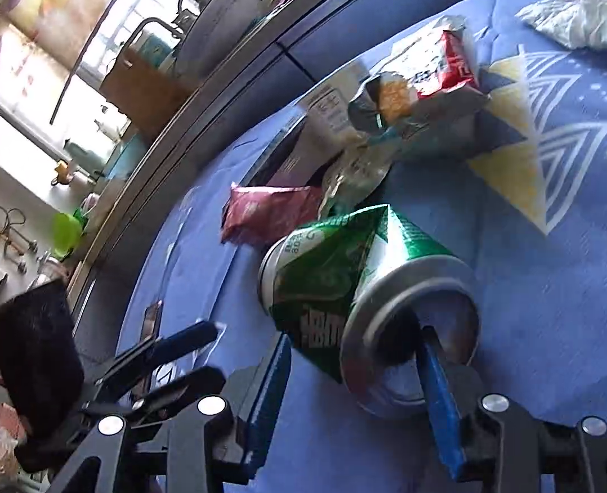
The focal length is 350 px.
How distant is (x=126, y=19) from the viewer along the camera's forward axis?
121.4 centimetres

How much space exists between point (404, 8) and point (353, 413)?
750 mm

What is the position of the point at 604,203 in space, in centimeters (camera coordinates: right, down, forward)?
(13.3, -2.1, 11.0)

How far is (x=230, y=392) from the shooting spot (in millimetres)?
89

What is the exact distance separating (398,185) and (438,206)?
0.043 metres

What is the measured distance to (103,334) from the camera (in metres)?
1.197

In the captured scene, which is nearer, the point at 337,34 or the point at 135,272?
the point at 337,34

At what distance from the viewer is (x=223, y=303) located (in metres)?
0.354

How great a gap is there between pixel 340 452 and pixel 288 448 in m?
0.045

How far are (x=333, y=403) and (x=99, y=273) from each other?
139.8cm

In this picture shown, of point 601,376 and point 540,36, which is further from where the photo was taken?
point 540,36

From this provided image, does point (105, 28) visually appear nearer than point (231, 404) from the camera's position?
No

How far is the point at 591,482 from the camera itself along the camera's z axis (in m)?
0.038

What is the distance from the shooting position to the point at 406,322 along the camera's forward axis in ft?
0.356

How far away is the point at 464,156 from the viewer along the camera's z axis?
194mm

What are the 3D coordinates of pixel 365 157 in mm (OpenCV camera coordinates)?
(45, -67, 249)

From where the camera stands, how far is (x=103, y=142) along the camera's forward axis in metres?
1.482

